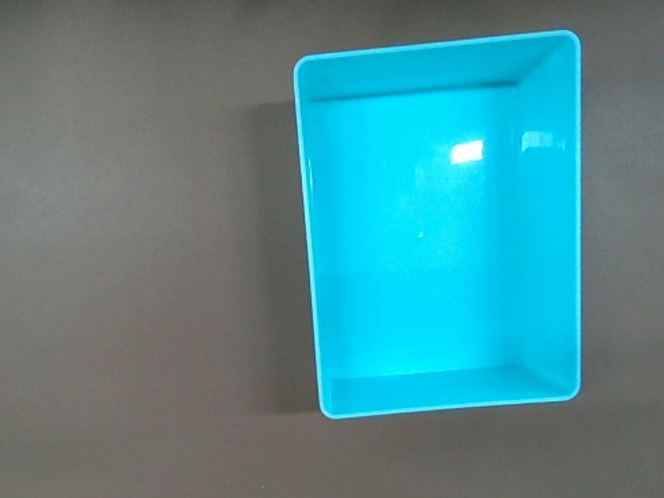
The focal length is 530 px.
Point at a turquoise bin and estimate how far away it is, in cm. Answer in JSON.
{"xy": [438, 148], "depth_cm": 54.6}
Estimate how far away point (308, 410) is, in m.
0.595
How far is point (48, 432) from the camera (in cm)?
60.6
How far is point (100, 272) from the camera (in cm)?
57.5
